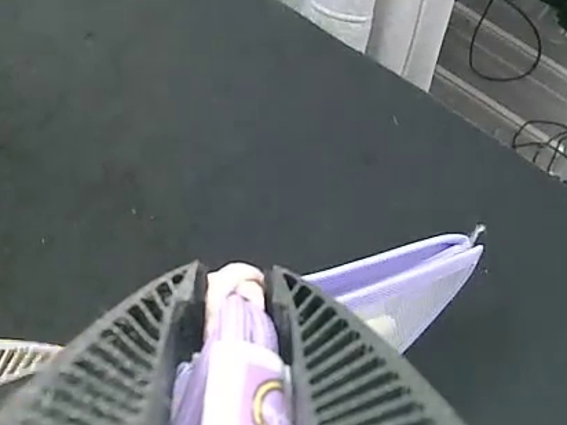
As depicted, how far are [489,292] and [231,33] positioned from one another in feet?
0.861

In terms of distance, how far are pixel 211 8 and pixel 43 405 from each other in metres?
0.425

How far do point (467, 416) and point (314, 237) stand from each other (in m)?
0.144

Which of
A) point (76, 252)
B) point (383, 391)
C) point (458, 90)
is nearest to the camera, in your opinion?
point (383, 391)

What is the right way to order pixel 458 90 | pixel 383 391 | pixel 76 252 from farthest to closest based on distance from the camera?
pixel 458 90
pixel 76 252
pixel 383 391

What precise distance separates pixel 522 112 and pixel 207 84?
1.285 meters

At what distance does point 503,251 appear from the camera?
1.447 feet

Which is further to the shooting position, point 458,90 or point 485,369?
point 458,90

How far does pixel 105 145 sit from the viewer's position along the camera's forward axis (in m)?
0.416

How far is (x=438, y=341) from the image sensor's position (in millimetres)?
408

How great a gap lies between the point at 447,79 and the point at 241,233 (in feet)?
4.169

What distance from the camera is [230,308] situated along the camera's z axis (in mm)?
121

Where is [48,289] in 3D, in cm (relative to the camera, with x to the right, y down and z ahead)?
(-14.1, 4.6, 37.5)

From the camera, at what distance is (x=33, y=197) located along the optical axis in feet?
1.299

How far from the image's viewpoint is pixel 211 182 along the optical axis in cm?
41.9

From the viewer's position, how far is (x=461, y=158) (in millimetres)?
453

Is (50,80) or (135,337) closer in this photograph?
(135,337)

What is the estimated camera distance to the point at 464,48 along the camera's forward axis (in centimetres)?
160.8

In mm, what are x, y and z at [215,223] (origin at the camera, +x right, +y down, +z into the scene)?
(-45, 7, 409)

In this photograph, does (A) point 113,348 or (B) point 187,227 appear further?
(B) point 187,227

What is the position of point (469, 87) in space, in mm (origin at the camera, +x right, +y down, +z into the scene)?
(465, -313, 1555)

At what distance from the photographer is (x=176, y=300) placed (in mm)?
120

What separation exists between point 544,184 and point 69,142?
0.339 meters
